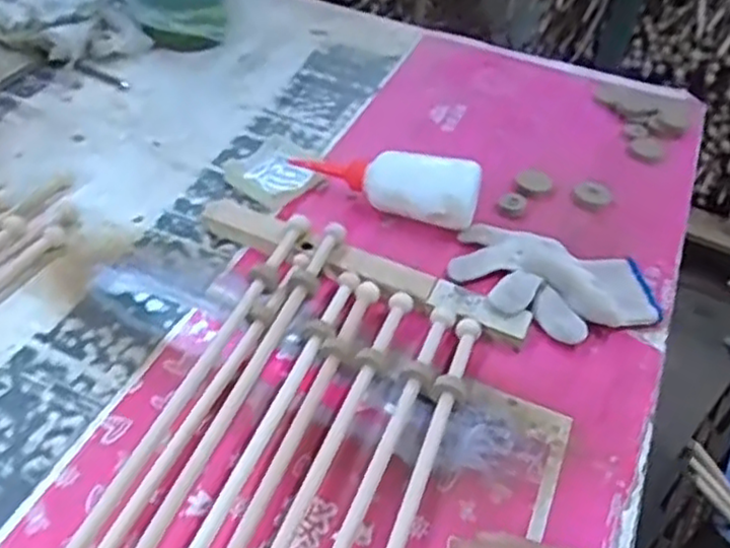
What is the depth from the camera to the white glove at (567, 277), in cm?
60.3
